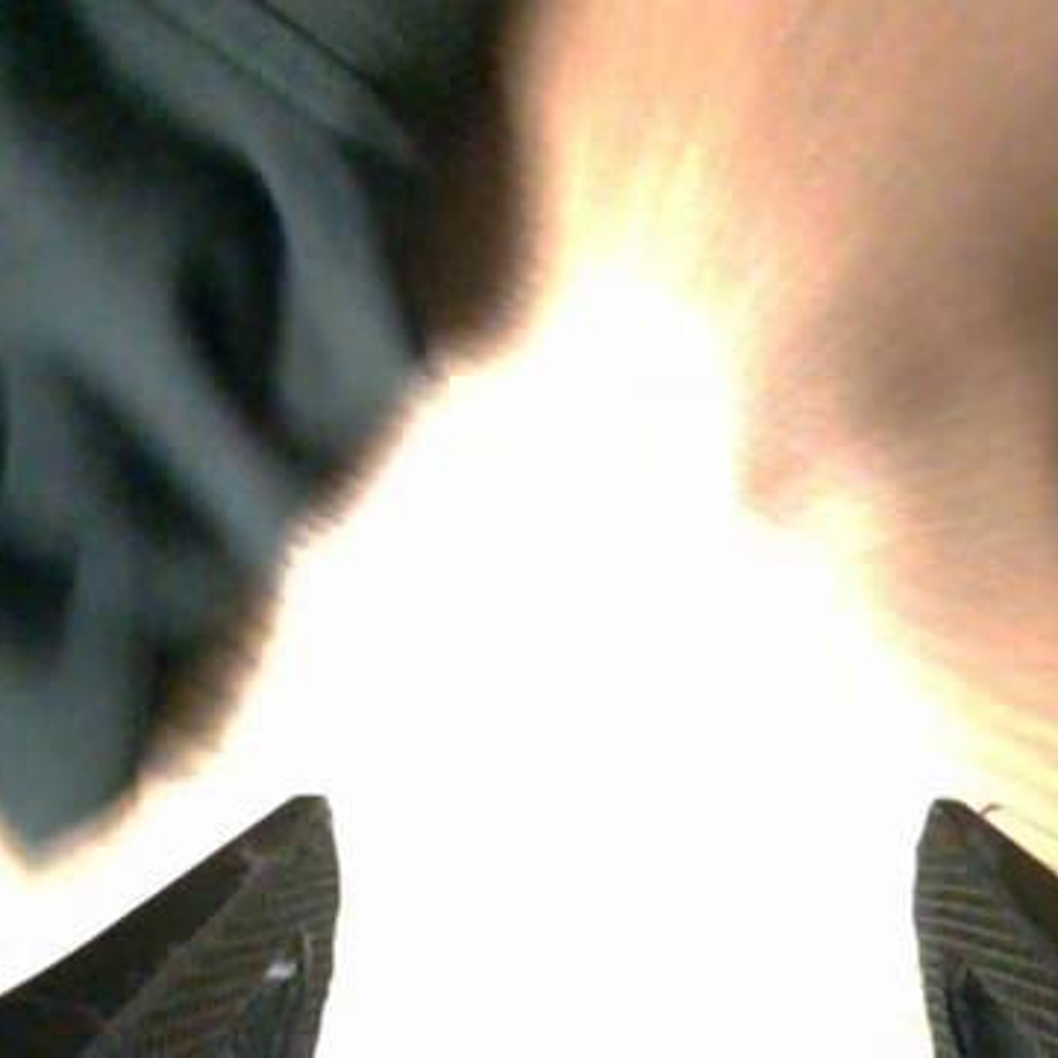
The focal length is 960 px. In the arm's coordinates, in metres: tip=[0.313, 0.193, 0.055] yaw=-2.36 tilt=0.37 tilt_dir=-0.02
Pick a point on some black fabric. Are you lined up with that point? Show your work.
Black fabric: pixel (60, 351)
Where the gripper would land: (737, 669)
Offset right in the image ≈ -0.130 m
Offset up in the image ≈ 0.053 m
Image right, in the arm's axes = (cos(yaw), sin(yaw)) = (cos(-2.36), sin(-2.36)) = (-0.710, -0.704)
Image up, in the arm's axes = (-sin(yaw), cos(yaw)) = (0.704, -0.710)
Move = offset right · image right + offset up · image up = -0.130 · (-0.710, -0.704) + 0.053 · (0.704, -0.710) = (0.130, 0.054) m
Target = tip + move = (0.313, 0.193) + (0.130, 0.054) = (0.443, 0.247) m
Length of the move = √(0.130² + 0.054²) = 0.141 m
Lined up (within 0.02 m)? 0.141 ≥ 0.02, so no
